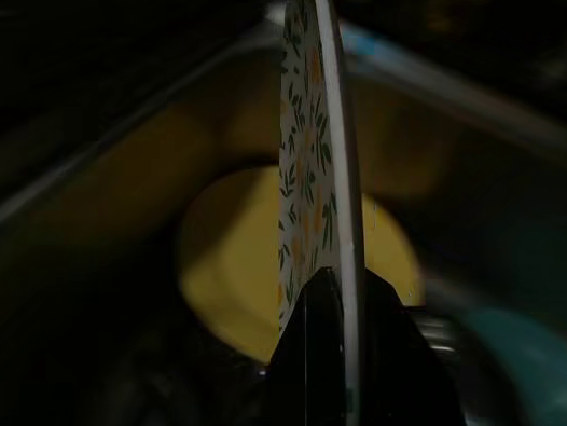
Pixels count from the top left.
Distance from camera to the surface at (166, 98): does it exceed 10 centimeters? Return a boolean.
true
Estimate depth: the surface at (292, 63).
about 16.6 centimeters
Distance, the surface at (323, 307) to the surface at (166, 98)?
about 21.1 centimeters
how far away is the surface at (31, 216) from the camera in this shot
about 20.1 centimeters
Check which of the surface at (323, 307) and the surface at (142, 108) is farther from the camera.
the surface at (142, 108)
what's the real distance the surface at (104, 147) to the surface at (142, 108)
about 3.4 centimeters
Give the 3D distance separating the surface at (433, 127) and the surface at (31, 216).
about 31.4 centimeters
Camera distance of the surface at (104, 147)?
about 22.4 centimeters
